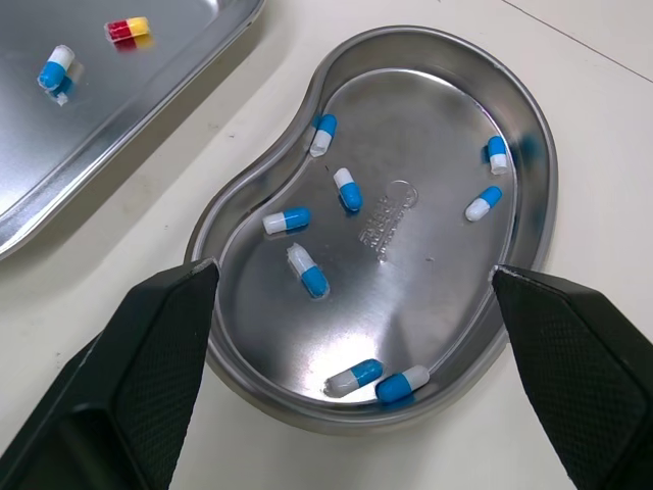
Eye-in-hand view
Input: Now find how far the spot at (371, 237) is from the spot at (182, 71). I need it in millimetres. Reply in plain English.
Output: That's roughly 104mm.
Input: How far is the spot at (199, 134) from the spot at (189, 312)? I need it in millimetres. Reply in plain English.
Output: roughly 121mm
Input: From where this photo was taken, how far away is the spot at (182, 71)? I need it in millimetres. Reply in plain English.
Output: The spot at (182, 71) sits about 162mm away.
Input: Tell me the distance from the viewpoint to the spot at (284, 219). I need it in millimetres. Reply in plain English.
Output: It's roughly 160mm from the lens.
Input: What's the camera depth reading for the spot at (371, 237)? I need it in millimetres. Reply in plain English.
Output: It's roughly 172mm from the lens.
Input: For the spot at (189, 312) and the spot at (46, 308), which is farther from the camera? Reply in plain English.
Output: That's the spot at (46, 308).
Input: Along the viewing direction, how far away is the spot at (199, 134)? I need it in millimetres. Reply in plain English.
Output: Looks like 179mm.
